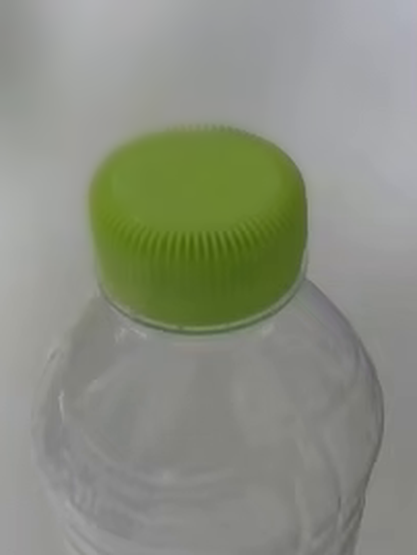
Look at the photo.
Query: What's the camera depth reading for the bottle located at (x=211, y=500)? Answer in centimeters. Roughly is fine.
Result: around 13 centimeters
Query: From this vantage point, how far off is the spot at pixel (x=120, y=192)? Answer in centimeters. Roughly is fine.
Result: around 11 centimeters
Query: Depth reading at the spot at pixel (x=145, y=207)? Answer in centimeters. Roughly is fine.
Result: around 11 centimeters
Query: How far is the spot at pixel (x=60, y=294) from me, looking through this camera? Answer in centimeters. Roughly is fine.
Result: around 40 centimeters
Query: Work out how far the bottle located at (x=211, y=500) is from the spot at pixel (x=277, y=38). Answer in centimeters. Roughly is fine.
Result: around 49 centimeters
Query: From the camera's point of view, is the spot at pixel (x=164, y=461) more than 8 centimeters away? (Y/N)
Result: Y
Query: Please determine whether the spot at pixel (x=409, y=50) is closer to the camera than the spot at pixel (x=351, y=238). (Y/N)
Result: N
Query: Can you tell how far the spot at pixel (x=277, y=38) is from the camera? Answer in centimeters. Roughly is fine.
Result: around 58 centimeters
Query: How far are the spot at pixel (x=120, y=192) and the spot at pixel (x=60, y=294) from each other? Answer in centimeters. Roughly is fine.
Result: around 29 centimeters
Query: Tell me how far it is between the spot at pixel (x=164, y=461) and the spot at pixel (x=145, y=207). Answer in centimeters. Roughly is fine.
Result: around 4 centimeters
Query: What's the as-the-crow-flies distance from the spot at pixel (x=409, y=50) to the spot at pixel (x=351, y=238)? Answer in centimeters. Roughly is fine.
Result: around 20 centimeters
